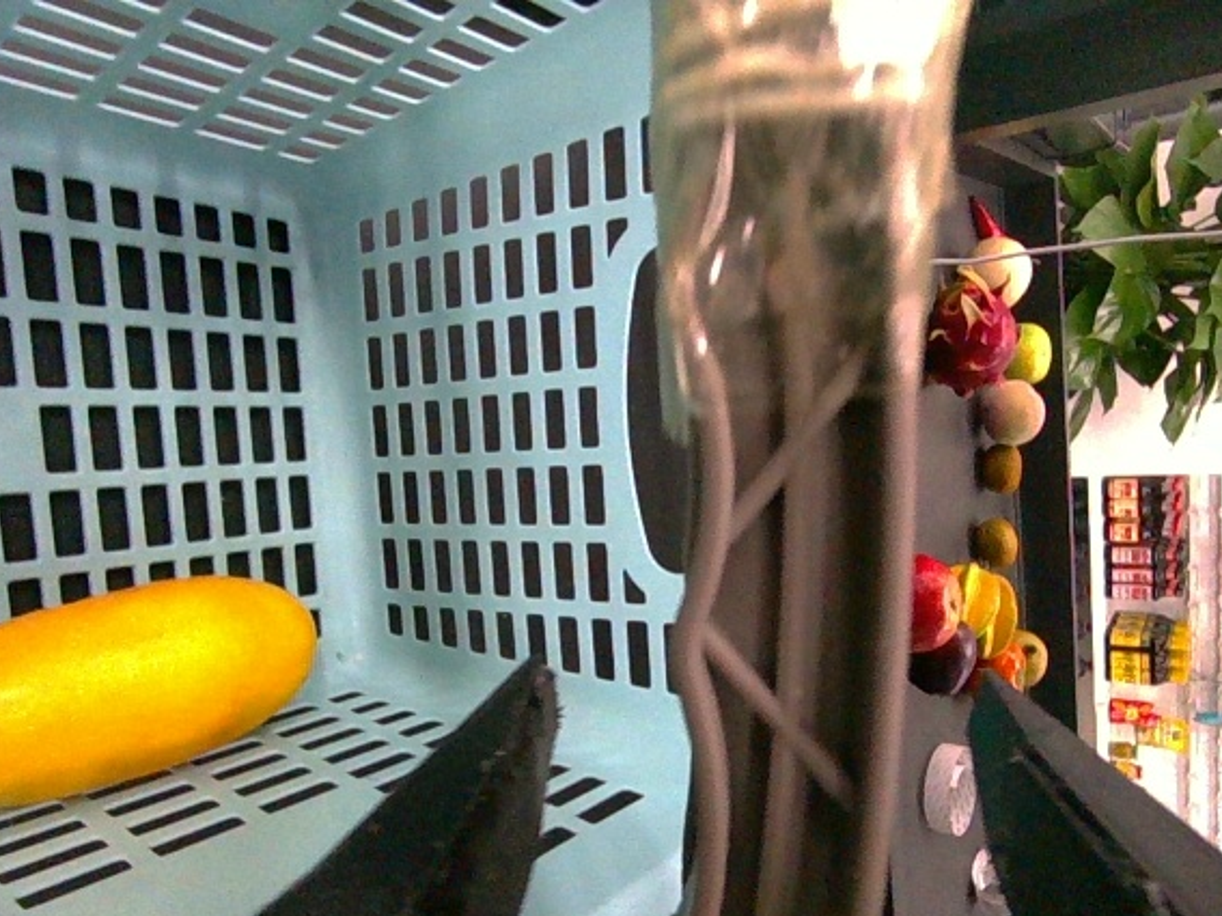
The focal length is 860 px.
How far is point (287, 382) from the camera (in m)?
0.340
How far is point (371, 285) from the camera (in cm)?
34.4
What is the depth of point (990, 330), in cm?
89.8
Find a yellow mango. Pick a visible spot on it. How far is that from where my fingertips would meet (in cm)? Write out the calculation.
Where the fingertips would meet: at (760, 685), depth ≈ 10.2 cm
Yellow mango: at (126, 690), depth ≈ 24.3 cm
Forward = object depth − fingertip depth = 24.3 − 10.2 = 14.1 cm
Right of the fingertips ≈ -16.6 cm
Down from the fingertips ≈ 2.8 cm
Distance = √(forward² + right² + down²) = √(14.1² + (-16.6)² + 2.8²) = 22.0 cm
